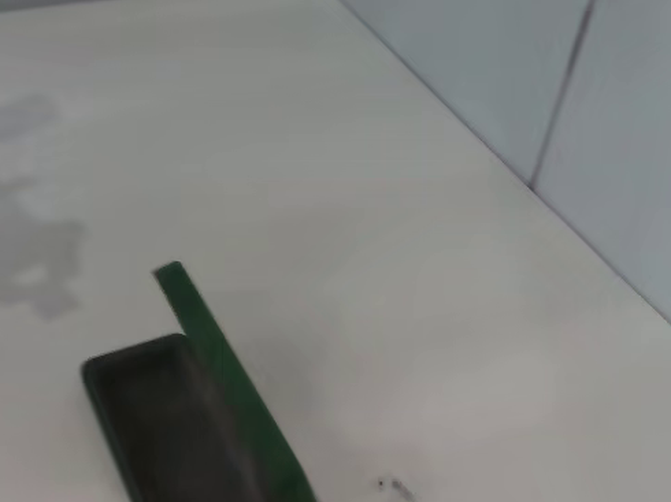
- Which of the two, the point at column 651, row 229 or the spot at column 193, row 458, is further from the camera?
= point at column 651, row 229
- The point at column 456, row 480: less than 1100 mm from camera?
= yep
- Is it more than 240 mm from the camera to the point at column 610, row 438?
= yep
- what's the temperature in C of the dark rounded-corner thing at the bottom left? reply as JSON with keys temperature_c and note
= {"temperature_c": null, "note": "can't tell temperature from a photo"}
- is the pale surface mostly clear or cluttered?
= mostly clear
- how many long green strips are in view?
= There is one long green strip.
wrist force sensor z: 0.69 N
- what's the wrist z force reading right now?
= The wrist z force reads 0.69 N.
